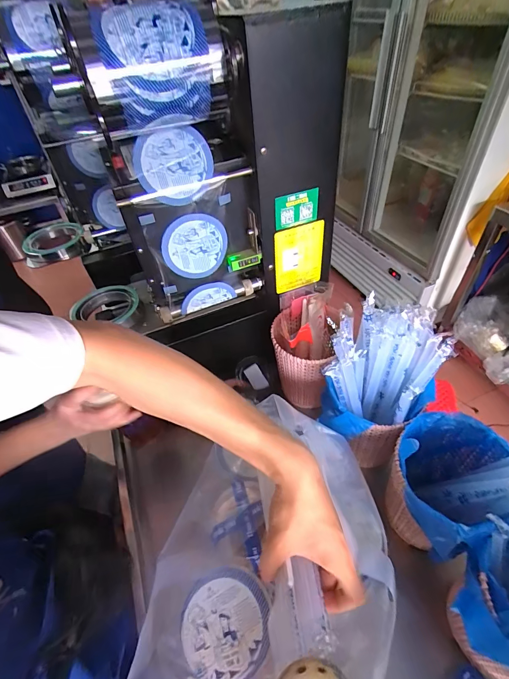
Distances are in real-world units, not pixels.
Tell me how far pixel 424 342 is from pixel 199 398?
0.32 m

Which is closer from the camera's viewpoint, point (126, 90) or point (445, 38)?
point (126, 90)

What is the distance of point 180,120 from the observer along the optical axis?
0.36 metres

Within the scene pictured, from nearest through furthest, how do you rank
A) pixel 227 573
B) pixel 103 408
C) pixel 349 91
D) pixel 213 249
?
1. pixel 227 573
2. pixel 103 408
3. pixel 213 249
4. pixel 349 91

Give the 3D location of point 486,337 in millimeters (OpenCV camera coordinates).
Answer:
(1003, -7, 1452)

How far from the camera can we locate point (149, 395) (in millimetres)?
318

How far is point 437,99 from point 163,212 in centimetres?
163.4

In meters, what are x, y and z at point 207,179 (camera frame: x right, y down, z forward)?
(-0.062, -0.208, 0.438)

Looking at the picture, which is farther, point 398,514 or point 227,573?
point 398,514

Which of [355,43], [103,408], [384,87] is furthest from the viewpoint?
[355,43]

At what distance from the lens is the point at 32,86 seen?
0.53 meters

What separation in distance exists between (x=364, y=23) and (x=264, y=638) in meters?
2.54

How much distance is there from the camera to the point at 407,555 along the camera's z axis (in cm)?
51.7

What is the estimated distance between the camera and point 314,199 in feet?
1.63

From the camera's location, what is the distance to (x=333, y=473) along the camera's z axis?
428mm

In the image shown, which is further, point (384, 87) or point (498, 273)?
point (498, 273)

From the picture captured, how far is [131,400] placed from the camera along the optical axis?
0.33 m

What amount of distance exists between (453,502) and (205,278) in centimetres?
46.8

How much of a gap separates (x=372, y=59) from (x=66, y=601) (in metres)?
2.75

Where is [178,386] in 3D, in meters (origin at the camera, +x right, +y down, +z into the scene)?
(-0.071, 0.044, 0.315)

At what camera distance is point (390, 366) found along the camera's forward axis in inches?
18.81

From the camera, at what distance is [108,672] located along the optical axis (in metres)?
0.41

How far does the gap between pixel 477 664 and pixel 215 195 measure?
0.65 m
